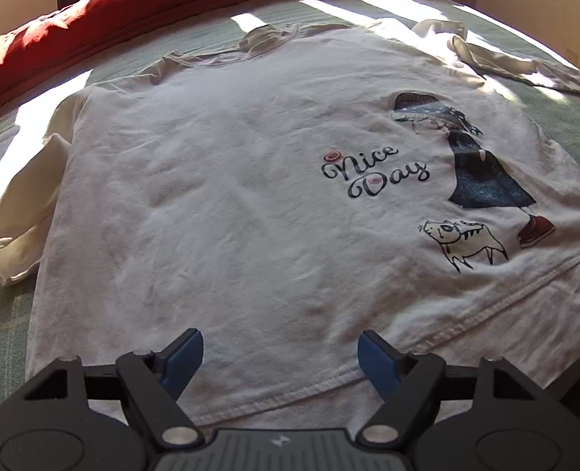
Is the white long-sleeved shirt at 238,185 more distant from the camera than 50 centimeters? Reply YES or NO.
NO
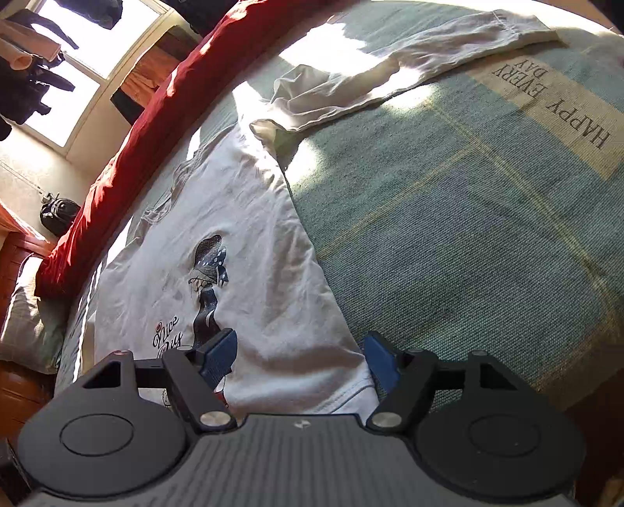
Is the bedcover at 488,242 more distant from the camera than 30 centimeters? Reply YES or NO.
NO
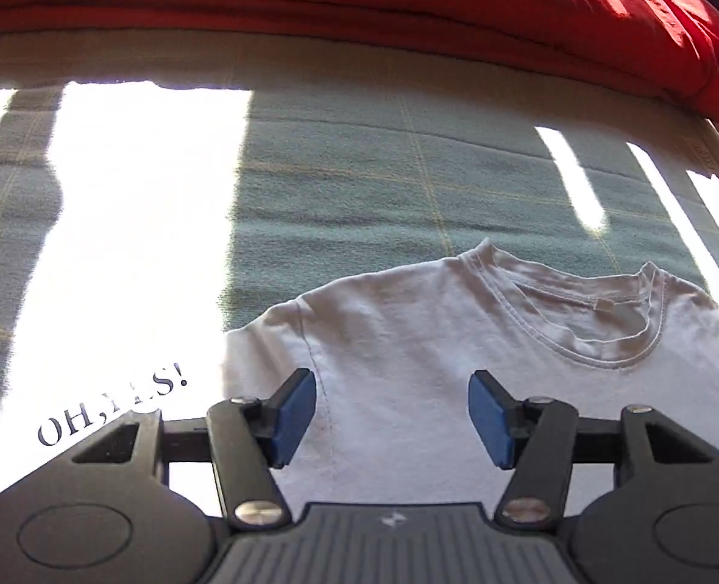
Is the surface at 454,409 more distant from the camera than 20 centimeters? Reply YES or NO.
YES
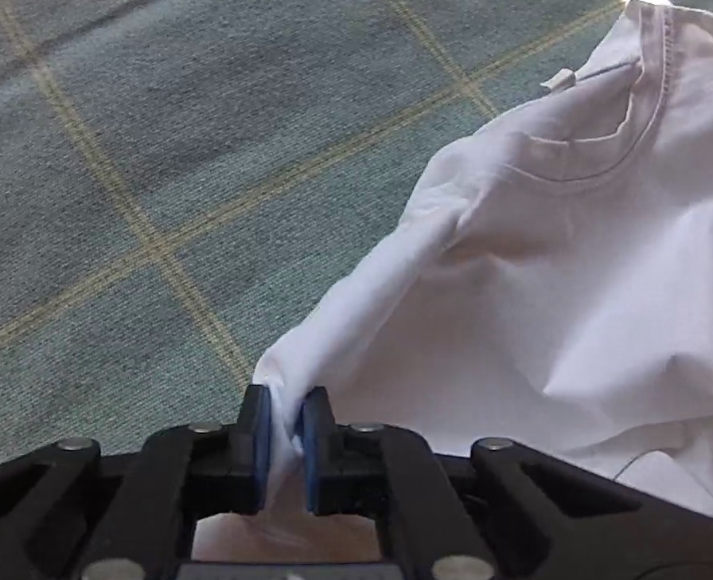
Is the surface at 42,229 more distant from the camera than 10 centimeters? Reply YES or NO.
YES
